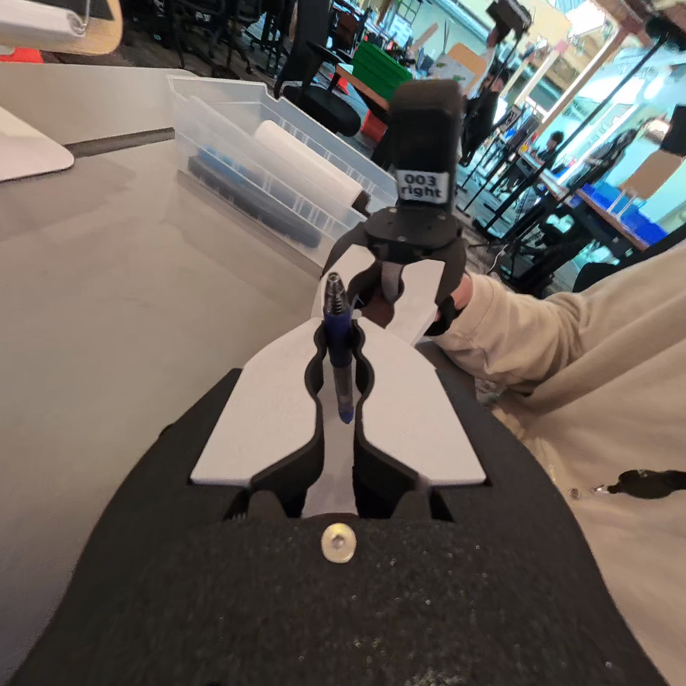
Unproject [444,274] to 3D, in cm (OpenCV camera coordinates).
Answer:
(6.9, -4.6, 19.5)

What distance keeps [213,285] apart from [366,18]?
6674mm

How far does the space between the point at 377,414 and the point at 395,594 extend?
0.039m

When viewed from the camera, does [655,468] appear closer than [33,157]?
Yes

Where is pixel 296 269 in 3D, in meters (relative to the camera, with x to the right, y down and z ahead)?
(-0.063, -0.099, 0.392)

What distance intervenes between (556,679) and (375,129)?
4.582 m

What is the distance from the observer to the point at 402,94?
0.171 m

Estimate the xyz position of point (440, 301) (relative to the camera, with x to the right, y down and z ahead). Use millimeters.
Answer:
(61, -26, 182)

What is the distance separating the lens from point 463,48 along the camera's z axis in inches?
77.30

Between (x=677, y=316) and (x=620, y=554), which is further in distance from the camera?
(x=677, y=316)

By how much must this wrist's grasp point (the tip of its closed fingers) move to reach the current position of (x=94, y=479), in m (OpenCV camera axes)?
(-0.153, 0.094, 0.035)

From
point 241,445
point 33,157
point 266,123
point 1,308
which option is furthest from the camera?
point 266,123

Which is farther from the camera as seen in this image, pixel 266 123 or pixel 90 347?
pixel 266 123

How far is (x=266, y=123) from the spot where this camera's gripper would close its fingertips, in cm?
47.3

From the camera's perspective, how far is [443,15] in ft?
14.712

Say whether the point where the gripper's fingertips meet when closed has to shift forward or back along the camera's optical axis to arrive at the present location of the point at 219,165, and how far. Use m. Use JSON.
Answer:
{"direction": "forward", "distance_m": 0.231}

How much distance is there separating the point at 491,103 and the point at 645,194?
1853 mm

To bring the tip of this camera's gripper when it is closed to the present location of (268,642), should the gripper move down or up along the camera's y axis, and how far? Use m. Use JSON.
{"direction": "down", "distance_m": 0.050}

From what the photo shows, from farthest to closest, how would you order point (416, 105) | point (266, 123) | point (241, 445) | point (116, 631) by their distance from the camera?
point (266, 123)
point (416, 105)
point (241, 445)
point (116, 631)

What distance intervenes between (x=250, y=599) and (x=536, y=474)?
0.200 feet

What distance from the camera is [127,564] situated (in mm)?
50

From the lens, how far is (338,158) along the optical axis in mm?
500

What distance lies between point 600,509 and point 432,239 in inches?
12.02

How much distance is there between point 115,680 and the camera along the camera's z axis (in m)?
0.036

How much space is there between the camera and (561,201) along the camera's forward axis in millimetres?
2467

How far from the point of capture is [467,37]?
4390 millimetres

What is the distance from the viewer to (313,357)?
0.100 metres
